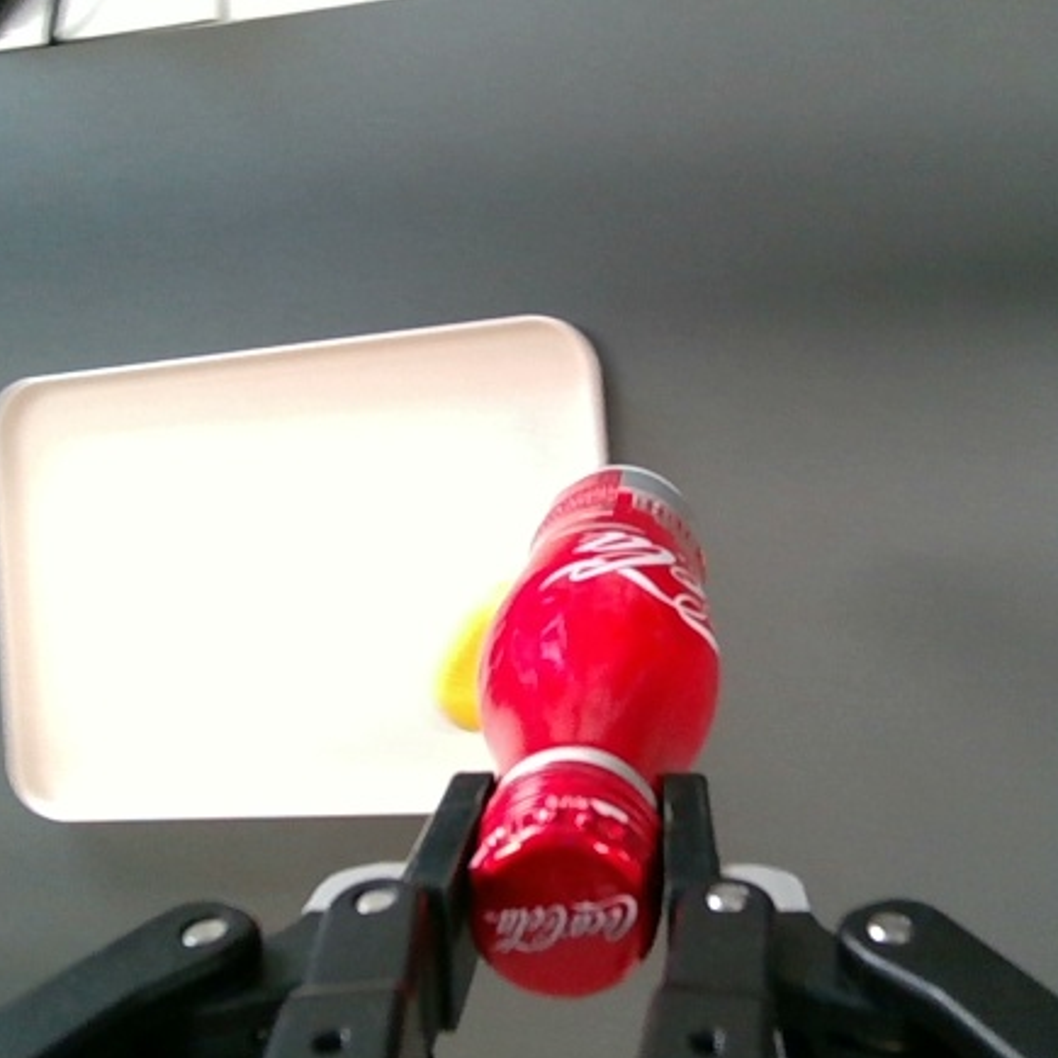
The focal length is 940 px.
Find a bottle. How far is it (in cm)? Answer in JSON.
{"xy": [601, 653], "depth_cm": 16.1}
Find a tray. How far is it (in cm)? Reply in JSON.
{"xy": [227, 553], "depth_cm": 53.7}
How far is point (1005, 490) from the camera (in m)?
0.472
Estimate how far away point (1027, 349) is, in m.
0.472
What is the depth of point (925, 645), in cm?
47.6
